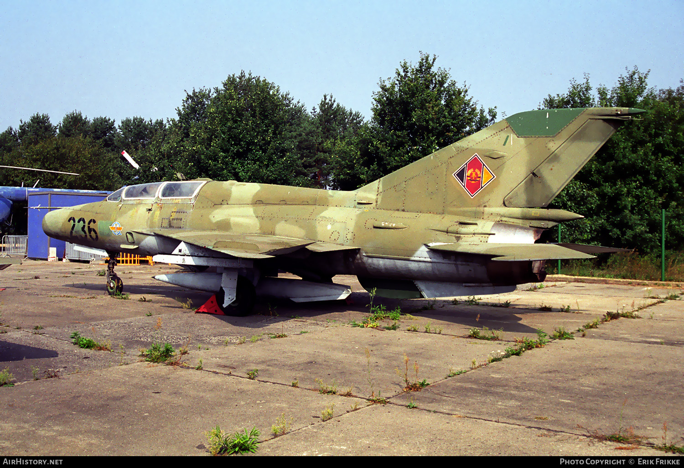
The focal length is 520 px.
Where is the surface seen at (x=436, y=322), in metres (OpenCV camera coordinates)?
(1.95, 1.84, 10.78)

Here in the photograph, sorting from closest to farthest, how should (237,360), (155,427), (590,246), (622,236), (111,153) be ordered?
(155,427) → (237,360) → (590,246) → (622,236) → (111,153)

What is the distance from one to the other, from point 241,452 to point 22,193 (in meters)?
40.9

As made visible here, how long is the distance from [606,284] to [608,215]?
592cm

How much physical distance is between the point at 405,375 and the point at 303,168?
179ft

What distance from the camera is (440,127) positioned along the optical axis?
27.5 m

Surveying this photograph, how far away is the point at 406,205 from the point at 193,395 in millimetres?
6968

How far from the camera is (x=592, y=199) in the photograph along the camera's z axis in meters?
23.1

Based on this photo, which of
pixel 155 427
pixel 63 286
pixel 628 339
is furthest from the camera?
pixel 63 286

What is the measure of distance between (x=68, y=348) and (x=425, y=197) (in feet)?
24.1

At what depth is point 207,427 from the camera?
477 cm

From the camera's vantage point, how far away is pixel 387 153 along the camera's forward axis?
2784 cm

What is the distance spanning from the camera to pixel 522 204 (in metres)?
10.5

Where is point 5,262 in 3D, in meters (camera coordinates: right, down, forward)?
(-4.51, 0.39, 6.97)

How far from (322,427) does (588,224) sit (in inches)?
841

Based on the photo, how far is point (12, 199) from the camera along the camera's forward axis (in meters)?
37.8

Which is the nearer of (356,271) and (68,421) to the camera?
(68,421)

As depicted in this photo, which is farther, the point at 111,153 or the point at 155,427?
the point at 111,153

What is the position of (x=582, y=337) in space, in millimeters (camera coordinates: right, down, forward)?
(4255, 1832, 9172)

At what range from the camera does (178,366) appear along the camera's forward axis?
7.07 m

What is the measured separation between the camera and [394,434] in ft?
15.0

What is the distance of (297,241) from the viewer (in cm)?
1165

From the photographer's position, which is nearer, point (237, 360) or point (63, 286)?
point (237, 360)
